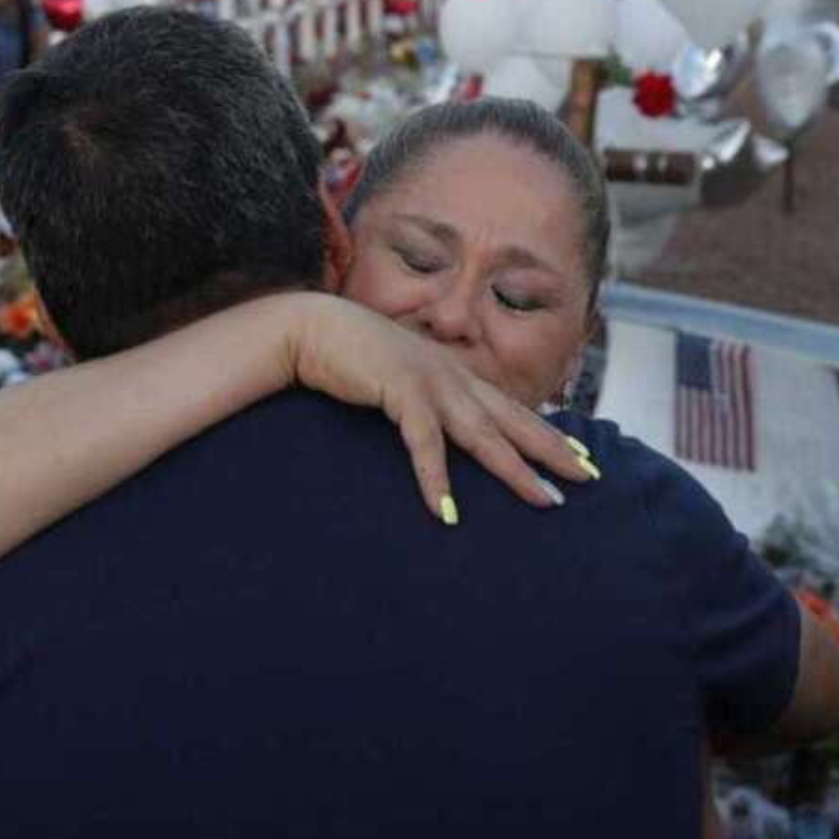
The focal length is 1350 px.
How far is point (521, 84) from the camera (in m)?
5.406
